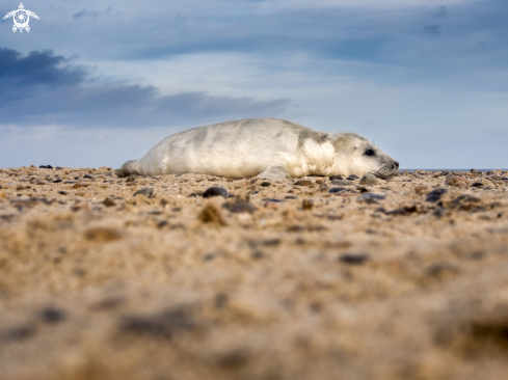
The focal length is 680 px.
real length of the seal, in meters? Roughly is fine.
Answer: 0.9 meters
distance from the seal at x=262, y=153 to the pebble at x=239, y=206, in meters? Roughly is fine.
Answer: 1.0 meters
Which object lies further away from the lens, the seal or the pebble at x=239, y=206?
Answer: the seal
